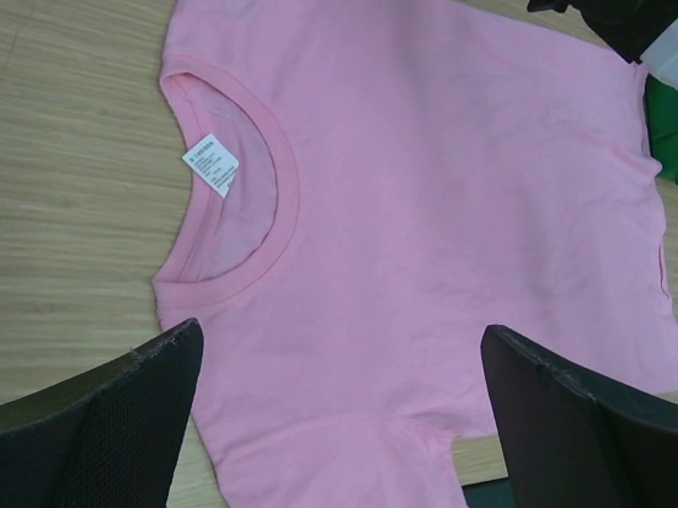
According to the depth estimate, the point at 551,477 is 9.6 centimetres from the camera.
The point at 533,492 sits 10.6 centimetres from the camera.
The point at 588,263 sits 55.7 centimetres from the camera.
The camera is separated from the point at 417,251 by 44.6 centimetres.
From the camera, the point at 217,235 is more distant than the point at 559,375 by 26.6 centimetres.
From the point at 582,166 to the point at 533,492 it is 56.2 centimetres.
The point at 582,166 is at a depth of 58.1 centimetres.
